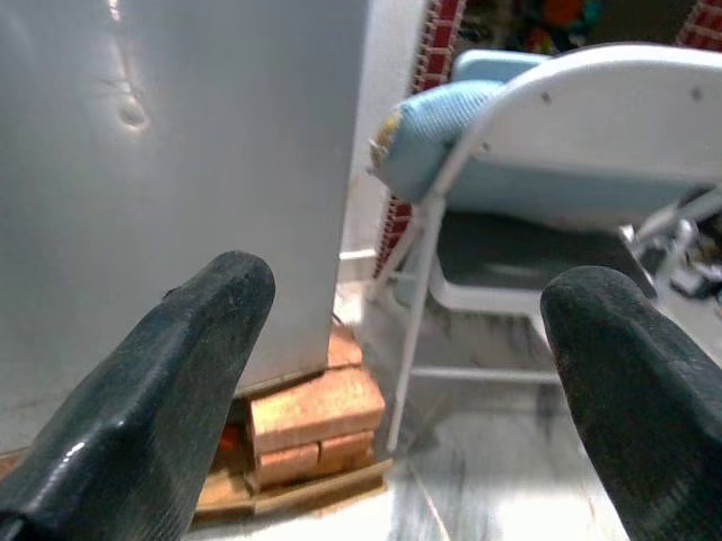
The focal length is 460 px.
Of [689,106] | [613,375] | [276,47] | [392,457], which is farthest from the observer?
[392,457]

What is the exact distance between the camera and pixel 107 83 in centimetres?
35.5

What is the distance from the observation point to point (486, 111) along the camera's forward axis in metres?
0.500

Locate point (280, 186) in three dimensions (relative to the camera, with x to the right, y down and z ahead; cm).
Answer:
(-8.5, -8.5, 48.1)

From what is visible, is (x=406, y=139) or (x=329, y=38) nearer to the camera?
(x=329, y=38)

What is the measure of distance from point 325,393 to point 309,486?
0.158 m

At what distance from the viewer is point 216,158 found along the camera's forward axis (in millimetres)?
429

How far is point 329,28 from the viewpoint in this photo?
1.331 ft

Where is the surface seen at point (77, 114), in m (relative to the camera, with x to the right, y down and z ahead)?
(-0.224, -0.121, 0.358)

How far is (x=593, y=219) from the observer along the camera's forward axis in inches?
29.70

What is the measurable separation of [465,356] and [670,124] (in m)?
0.643

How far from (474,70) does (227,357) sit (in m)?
0.811

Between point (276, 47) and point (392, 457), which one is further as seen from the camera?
point (392, 457)

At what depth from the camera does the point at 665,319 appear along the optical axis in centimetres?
7.6

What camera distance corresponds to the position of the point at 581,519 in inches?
31.38

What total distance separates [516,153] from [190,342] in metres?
0.551

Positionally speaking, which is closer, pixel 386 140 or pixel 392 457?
pixel 386 140

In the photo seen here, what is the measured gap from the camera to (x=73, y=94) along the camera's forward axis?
1.144ft

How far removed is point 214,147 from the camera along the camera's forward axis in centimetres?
42.3

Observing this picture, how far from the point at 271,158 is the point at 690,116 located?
455 mm

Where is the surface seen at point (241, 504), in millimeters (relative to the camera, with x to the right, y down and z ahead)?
(-185, 368, 702)

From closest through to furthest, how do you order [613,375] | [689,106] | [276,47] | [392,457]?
[613,375] → [276,47] → [689,106] → [392,457]

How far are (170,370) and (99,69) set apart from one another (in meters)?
0.371
